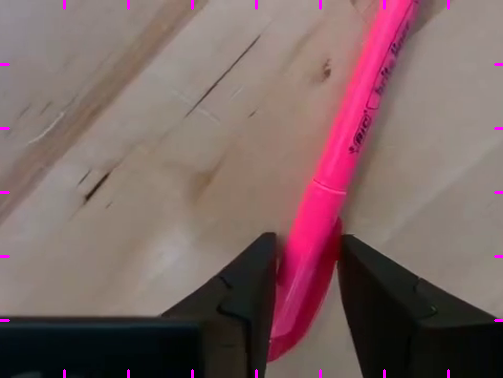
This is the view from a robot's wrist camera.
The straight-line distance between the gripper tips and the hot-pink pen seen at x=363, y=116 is 1.8 inches.
